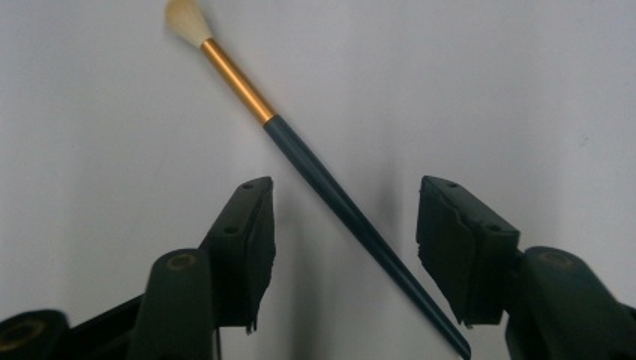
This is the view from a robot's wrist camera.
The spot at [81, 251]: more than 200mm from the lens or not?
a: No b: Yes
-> a: No
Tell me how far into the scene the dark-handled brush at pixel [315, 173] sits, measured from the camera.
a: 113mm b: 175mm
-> a: 113mm
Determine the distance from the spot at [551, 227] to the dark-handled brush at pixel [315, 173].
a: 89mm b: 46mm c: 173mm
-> a: 89mm
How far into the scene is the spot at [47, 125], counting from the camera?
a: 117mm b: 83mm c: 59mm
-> a: 117mm
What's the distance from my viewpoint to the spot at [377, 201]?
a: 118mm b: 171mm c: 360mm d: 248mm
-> a: 118mm
